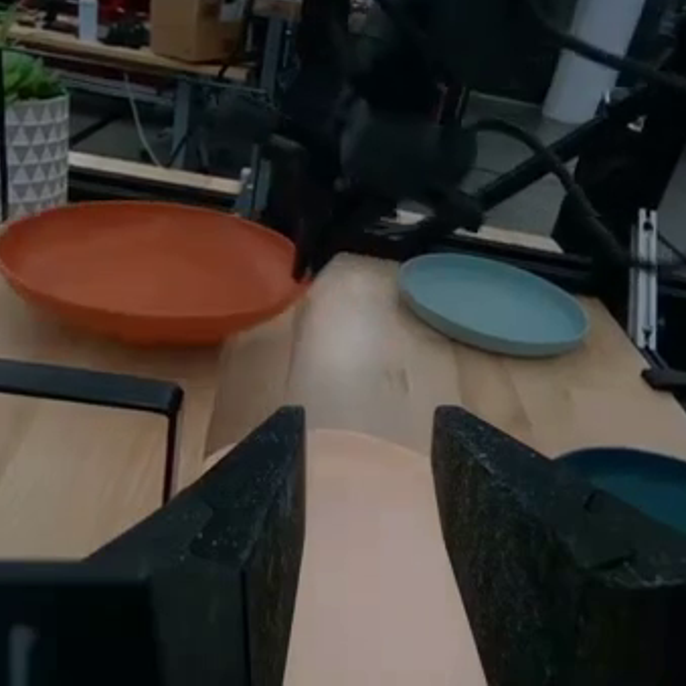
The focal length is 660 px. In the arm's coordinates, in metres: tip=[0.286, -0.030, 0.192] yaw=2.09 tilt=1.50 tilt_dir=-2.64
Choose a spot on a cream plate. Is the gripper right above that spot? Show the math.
Cream plate: pixel (365, 563)
Where the gripper would land: below the image
Offset right in the image ≈ 0.052 m
Offset up in the image ≈ 0.181 m
Image right, in the arm's axes = (cos(yaw), sin(yaw)) = (cos(2.09), sin(2.09)) = (-0.496, 0.868)
Image up, in the arm's axes = (-sin(yaw), cos(yaw)) = (-0.868, -0.496)
Move = offset right * image right + offset up * image up = 0.052 * (-0.496, 0.868) + 0.181 * (-0.868, -0.496) = (-0.183, -0.045) m
New position = tip + move = (0.286, -0.030) + (-0.183, -0.045) = (0.103, -0.075) m
Length of the move = sqrt((-0.183)^2 + (-0.045)^2) = 0.188 m
Lined up (within 0.02 m)? 0.188 >= 0.02, so no
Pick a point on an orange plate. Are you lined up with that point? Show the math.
Orange plate: pixel (154, 272)
Where the gripper would land: below the image
Offset right in the image ≈ -0.119 m
Offset up in the image ≈ 0.401 m
Image right, in the arm's axes = (cos(yaw), sin(yaw)) = (cos(2.09), sin(2.09)) = (-0.496, 0.868)
Image up, in the arm's axes = (-sin(yaw), cos(yaw)) = (-0.868, -0.496)
Move = offset right * image right + offset up * image up = -0.119 * (-0.496, 0.868) + 0.401 * (-0.868, -0.496) = (-0.289, -0.302) m
New position = tip + move = (0.286, -0.030) + (-0.289, -0.302) = (-0.003, -0.332) m
Length of the move = sqrt((-0.289)^2 + (-0.302)^2) = 0.418 m
Lined up (within 0.02 m)? 0.418 >= 0.02, so no
